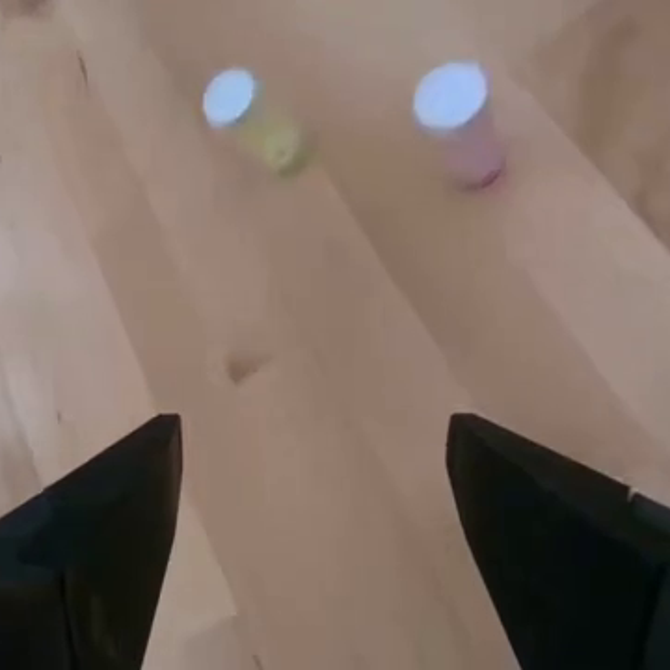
the pink bottle near (x=455, y=118) lateral offset from the fingertips: Right: 0.058 m
distance from fingertips to the yellowish bottle near (x=239, y=114): 0.187 m
forward fingertip travel left to the pink bottle near (x=455, y=118): 0.131 m
Vertical direction from the gripper's centerline to the pink bottle near (x=455, y=118) in wrist view: Up
